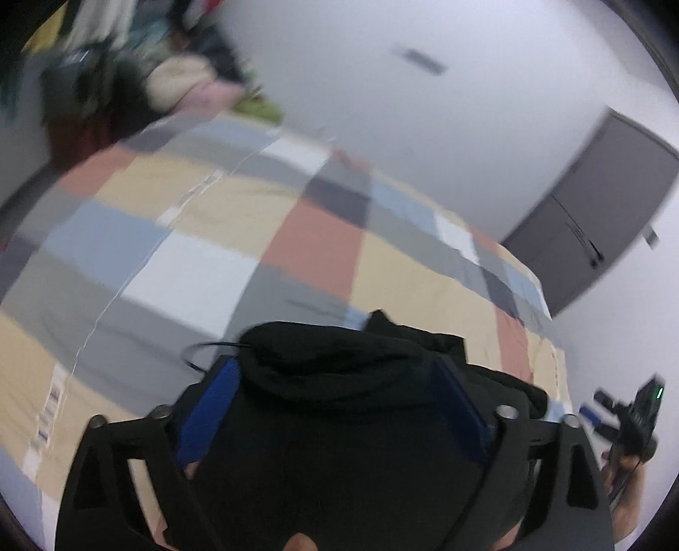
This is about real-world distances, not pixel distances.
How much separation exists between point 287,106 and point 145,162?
1373mm

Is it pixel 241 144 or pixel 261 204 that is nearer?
pixel 261 204

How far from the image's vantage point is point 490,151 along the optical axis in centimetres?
142.7

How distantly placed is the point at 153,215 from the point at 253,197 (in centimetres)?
23.1

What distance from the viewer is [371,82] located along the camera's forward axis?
4.229 ft

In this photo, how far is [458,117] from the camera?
132.4 cm

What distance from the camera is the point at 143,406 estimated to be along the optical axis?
0.251 meters

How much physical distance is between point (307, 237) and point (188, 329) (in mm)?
317

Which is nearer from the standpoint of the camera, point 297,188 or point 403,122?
point 297,188

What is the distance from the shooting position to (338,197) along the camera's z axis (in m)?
0.689

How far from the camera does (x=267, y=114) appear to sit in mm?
1314

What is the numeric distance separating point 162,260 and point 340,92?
1608mm

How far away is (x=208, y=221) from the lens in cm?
46.8

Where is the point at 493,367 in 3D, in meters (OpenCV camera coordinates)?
(0.399, 0.206, 0.540)

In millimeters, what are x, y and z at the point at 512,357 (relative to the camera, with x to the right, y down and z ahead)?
(507, 205, 593)

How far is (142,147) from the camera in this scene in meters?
0.518

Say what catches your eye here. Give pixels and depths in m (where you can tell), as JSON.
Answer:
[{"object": "patchwork bed", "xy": [212, 263], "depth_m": 0.424}, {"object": "black jacket", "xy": [340, 445]}]
